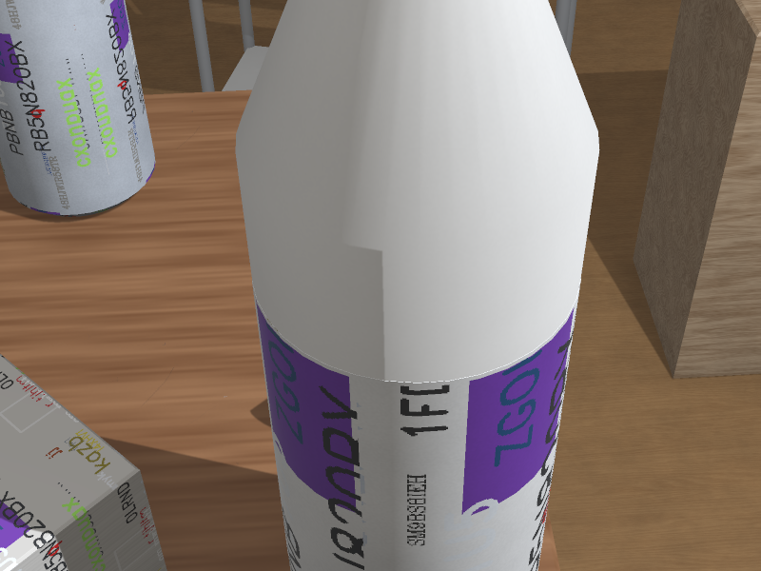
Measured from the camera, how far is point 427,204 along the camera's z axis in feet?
0.66

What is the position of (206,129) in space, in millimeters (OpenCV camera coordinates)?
(-88, -79, 555)

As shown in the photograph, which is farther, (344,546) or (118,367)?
(118,367)

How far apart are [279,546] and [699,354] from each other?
1.32 m

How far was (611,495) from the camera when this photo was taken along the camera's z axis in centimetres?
148.8

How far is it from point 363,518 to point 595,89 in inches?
80.34

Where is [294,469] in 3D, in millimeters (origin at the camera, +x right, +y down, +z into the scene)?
(-21, 46, 272)

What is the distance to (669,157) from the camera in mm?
1597

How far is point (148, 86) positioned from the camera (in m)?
2.25

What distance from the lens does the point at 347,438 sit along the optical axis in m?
0.25

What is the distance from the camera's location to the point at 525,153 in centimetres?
20.3

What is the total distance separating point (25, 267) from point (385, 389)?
0.976 ft

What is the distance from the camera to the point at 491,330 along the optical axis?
22.2cm

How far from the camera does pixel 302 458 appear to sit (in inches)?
10.39

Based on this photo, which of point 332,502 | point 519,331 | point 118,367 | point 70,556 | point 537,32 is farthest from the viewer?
point 118,367

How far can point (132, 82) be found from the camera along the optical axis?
48.3 centimetres

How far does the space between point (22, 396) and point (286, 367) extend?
4.70 inches

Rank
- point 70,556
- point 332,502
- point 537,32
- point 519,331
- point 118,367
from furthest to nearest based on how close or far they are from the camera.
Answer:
point 118,367 > point 70,556 > point 332,502 > point 519,331 > point 537,32

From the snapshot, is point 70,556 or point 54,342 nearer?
point 70,556

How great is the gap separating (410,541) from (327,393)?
52 mm

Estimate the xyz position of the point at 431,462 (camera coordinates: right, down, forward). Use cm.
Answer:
(1.1, 3.9, 24.6)

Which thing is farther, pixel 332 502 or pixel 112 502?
pixel 112 502
